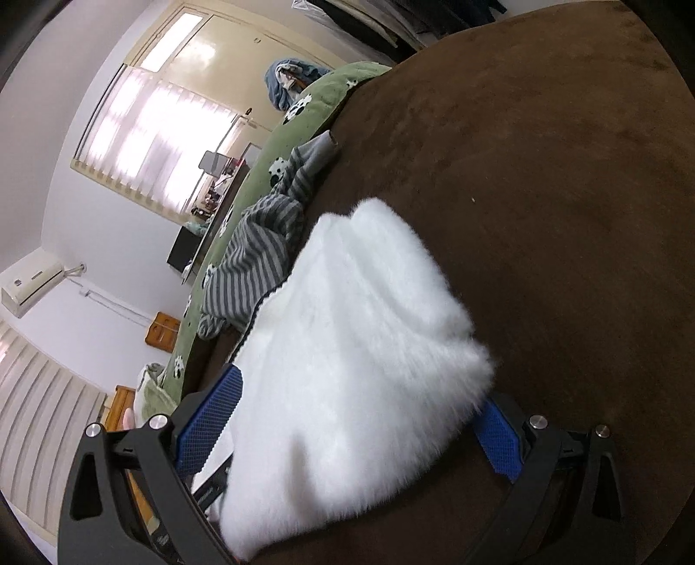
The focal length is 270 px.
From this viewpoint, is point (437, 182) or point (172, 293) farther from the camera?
point (172, 293)

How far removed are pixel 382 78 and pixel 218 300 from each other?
59.7 centimetres

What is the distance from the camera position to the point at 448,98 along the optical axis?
0.721ft

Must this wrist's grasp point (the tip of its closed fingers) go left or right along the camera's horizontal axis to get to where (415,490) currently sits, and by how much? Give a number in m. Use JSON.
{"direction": "right", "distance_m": 0.032}

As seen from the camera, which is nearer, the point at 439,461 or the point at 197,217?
the point at 439,461

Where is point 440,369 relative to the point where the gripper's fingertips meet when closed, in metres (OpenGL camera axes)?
(0.035, 0.006, 0.034)

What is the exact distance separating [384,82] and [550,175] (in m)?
0.504

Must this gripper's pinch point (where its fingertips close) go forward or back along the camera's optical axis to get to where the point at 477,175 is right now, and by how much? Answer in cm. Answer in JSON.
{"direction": "forward", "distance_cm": 2.1}

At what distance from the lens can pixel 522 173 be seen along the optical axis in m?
0.115

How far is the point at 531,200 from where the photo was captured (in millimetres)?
106

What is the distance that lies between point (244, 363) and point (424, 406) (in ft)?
0.873

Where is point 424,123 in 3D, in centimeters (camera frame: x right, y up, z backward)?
(8.7, 18.5, -24.7)

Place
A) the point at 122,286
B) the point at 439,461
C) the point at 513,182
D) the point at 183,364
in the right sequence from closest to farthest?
the point at 439,461
the point at 513,182
the point at 183,364
the point at 122,286

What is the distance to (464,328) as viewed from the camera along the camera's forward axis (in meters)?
0.105

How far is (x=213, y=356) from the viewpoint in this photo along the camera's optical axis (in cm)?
76.6

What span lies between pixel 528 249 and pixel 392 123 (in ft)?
1.030

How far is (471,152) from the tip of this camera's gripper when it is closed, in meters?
0.169

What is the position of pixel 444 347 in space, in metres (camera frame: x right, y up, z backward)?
(0.039, -0.023, -0.099)

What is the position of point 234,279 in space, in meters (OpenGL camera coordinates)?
(-0.206, 0.018, -0.465)

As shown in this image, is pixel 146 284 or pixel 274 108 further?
pixel 146 284

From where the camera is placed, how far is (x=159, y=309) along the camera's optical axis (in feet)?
7.051

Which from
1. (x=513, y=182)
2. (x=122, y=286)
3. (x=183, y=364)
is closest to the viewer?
(x=513, y=182)

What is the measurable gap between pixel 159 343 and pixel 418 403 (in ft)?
8.320

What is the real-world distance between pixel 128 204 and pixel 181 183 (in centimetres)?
57.9

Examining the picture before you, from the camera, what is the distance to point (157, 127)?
1485mm

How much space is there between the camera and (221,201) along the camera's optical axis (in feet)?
5.207

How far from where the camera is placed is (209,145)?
68.31 inches
